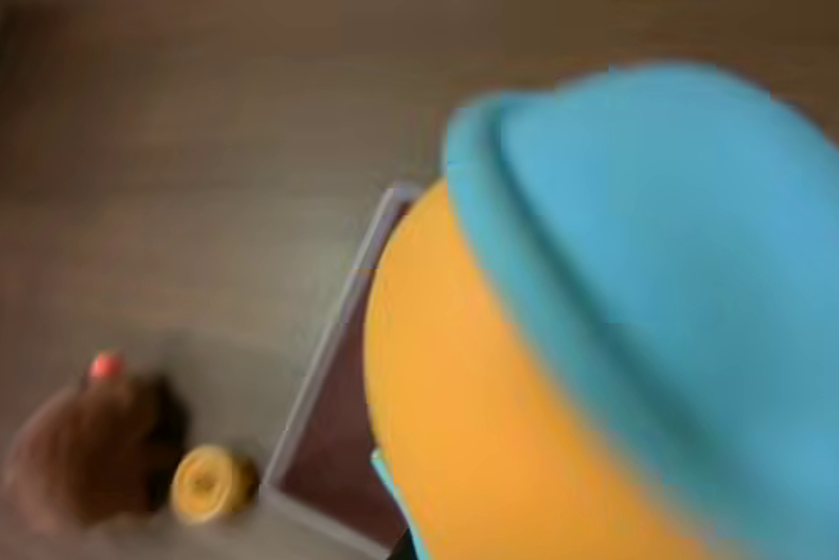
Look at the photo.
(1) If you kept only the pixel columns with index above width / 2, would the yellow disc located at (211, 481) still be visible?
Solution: No
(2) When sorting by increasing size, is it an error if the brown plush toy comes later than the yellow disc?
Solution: No
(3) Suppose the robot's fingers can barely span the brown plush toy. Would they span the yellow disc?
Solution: Yes
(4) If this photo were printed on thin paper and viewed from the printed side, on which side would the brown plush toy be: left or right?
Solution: Left
